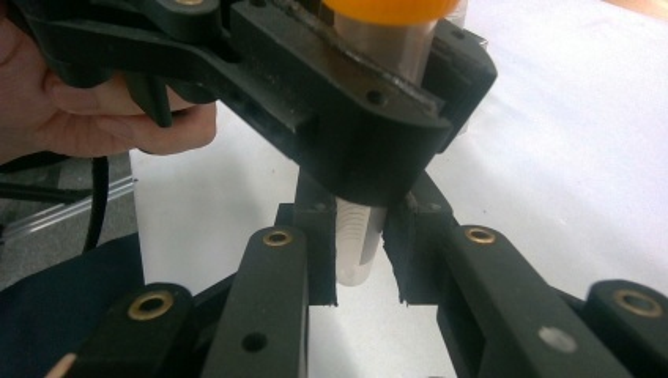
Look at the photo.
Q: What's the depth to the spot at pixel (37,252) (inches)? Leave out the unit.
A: 42.6
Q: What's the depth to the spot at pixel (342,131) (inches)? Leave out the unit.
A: 2.5
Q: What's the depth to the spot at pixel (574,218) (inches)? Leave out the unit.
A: 8.1
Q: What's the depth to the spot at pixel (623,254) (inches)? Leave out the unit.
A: 7.4
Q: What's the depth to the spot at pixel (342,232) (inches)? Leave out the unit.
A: 3.8
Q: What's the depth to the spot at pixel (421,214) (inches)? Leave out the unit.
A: 3.0
